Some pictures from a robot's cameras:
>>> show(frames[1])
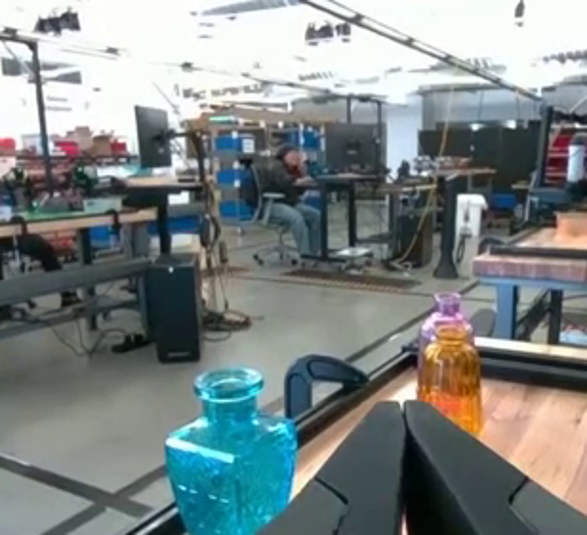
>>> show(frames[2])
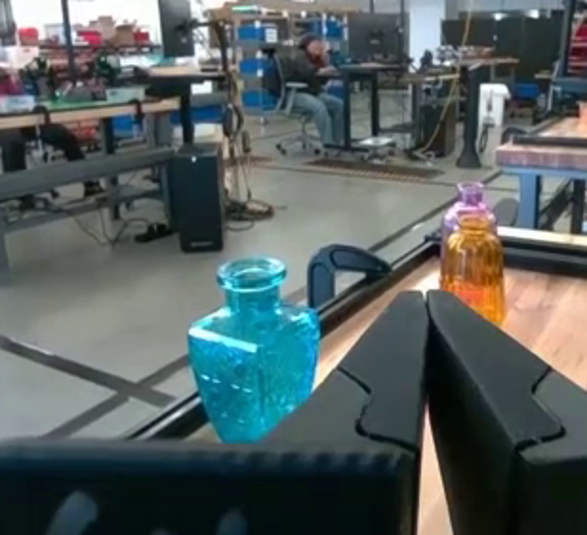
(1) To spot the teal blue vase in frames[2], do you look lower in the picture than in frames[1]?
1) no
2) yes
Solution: 1
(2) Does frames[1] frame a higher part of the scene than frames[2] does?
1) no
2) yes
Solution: 2
